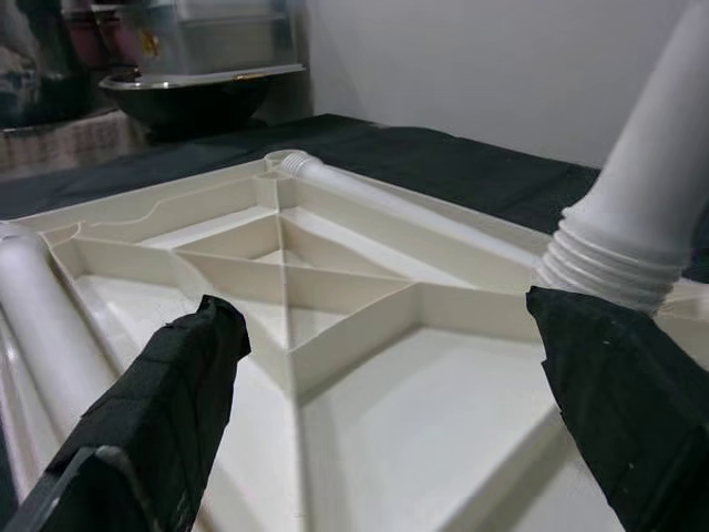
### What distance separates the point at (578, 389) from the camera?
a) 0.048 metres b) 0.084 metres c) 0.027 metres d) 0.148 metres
b

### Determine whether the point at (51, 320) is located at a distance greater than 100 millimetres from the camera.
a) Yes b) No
a

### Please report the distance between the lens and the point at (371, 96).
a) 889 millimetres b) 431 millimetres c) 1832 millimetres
a

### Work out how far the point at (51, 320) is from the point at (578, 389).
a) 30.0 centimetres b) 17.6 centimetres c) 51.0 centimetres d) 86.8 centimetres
a

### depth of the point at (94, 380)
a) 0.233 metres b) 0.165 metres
a

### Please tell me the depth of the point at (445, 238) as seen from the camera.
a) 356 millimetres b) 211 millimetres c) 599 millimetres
a

